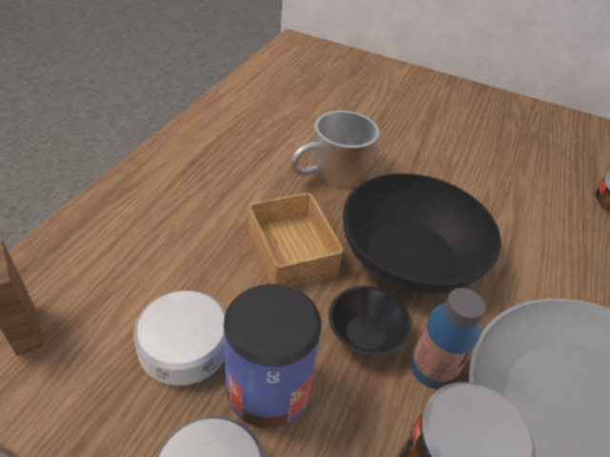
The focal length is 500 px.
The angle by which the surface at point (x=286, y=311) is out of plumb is 90°.
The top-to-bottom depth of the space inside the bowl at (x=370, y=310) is 2 cm.
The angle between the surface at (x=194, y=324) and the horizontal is 0°.
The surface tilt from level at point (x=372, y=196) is 60°.
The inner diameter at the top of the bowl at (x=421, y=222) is 17 cm.
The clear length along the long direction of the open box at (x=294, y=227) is 10 cm.
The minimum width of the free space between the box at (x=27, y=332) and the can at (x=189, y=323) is 9 cm.
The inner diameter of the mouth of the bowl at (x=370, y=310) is 7 cm.
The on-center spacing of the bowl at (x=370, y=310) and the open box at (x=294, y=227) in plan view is 13 cm.
